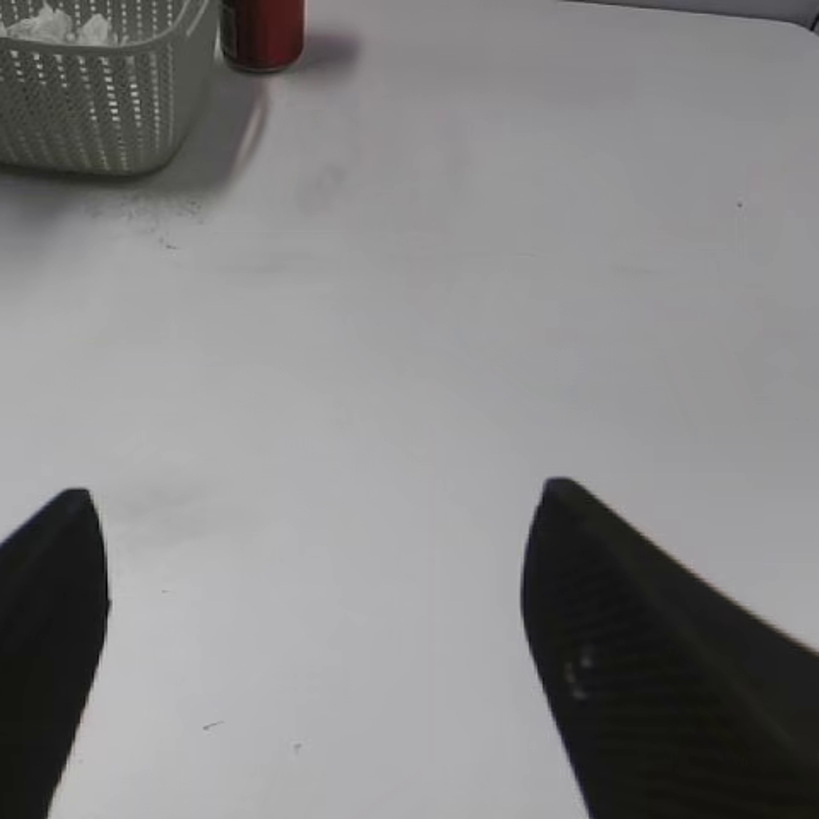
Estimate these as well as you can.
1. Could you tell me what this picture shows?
Two dark gripper fingers reach over a mostly bare, pale surface with a few marks on it, while a perforated grey basket holding something white and crumpled sits beside a red cylindrical object at the top left.
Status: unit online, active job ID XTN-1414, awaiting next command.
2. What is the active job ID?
The active job ID is XTN-1414.
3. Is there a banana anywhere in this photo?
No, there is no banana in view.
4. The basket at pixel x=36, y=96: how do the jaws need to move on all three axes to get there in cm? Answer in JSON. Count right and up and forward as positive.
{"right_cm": -13.2, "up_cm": 2.9, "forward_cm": 33.4}
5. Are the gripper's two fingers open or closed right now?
The two fingers are open, with a wide gap between them.
